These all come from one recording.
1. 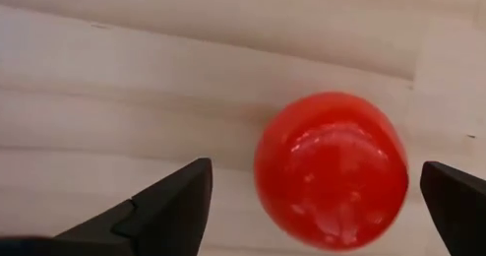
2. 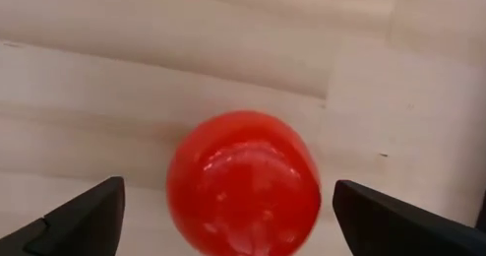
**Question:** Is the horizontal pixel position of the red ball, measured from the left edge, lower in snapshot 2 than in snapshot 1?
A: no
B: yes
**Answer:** B

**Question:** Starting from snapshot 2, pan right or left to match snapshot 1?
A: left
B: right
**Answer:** A

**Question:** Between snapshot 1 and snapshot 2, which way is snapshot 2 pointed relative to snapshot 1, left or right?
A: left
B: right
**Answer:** B

